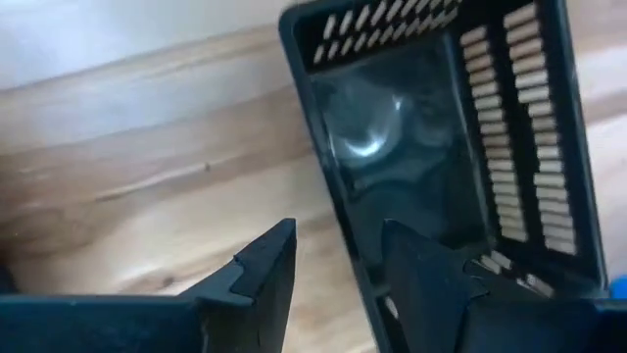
| depth at the spot at (119, 225) | 158 mm |
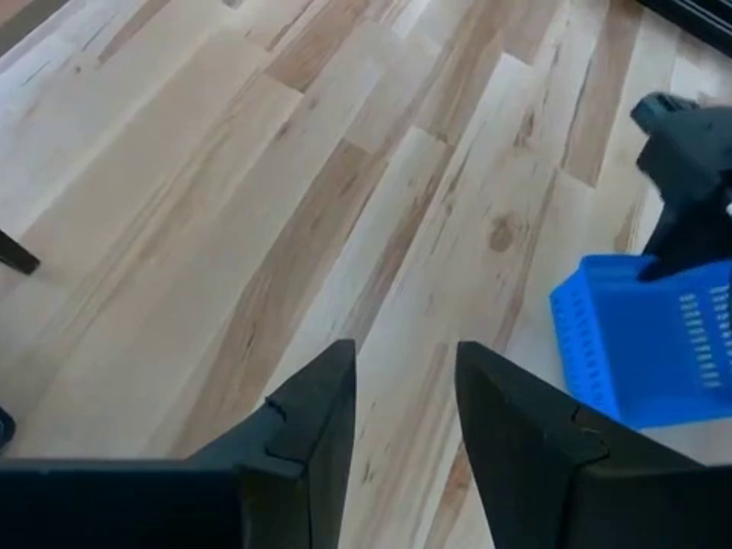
| depth at the spot at (180, 314) | 321 mm |
